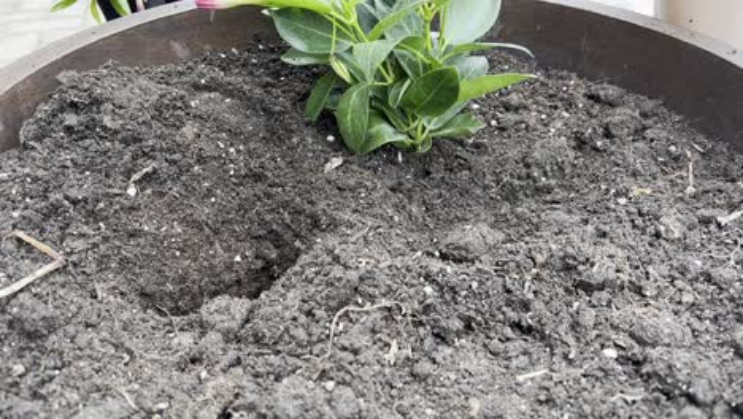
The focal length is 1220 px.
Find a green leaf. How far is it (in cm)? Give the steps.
Location: (485, 48)
Opposite edges: (446, 53), (531, 51)
Size in the image = sqrt((531 - 446)^2 + (53 - 51)^2) = 85 px
Actual size ≈ 5.6 cm
Depth = focal length * actual size / size in the image = 1220 * 5.6 / 85 = 80.4 cm
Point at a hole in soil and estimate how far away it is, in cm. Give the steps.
Location: (219, 272)
Opposite edges: (140, 297), (299, 246)
Size in the image = sqrt((299 - 140)^2 + (297 - 246)^2) = 167 px
Actual size ≈ 11.1 cm
Depth = focal length * actual size / size in the image = 1220 * 11.1 / 167 = 81.1 cm
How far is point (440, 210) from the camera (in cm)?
81.6
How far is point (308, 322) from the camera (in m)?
0.721
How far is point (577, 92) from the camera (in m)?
0.895
